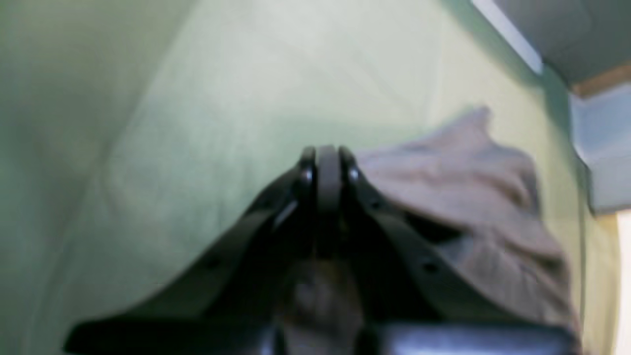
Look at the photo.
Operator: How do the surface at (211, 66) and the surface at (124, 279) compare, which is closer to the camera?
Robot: The surface at (124, 279).
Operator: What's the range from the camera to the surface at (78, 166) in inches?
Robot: 5.5 inches.
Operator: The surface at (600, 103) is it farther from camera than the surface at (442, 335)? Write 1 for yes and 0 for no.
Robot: 1
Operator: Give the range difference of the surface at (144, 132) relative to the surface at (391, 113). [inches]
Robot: -4.2 inches.
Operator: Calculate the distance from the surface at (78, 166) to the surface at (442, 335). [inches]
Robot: 7.0 inches.
